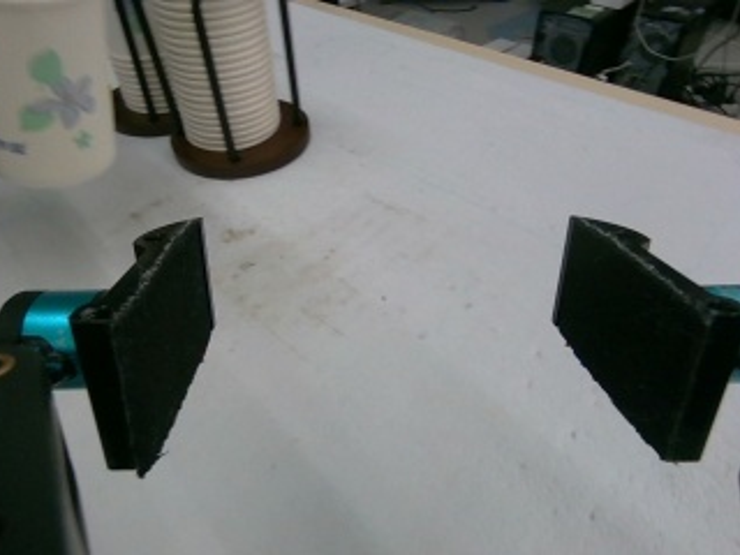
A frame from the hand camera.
How far into the scene is point (364,169), counting from the camera? (in inches) 14.2 inches
Estimate the distance between the camera and point (84,234). (in inches) 12.3 inches
Estimate the distance between the camera and point (52,68). (in inches) 7.2 inches
Is the distance from the camera to point (447,329) greater than the distance to point (269,158)? no
What's the z-distance of point (523,368) from the camera? (in inches) 9.4 inches
What's the length of the vector from point (530,338) to point (447,329)? (in inches) 1.6 inches
what is distance of point (530,338) to the camera
(in inches) 9.9 inches
